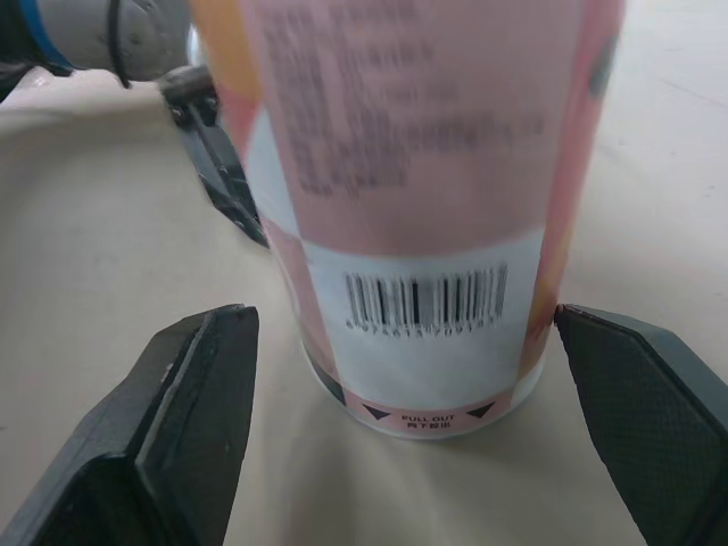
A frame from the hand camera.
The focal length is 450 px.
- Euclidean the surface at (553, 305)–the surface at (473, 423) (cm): 3.4
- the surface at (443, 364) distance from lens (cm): 8.6
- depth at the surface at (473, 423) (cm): 10.4
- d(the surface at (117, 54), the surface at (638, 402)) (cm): 28.4
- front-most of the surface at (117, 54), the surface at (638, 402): surface at (638, 402)
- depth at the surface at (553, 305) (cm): 9.1
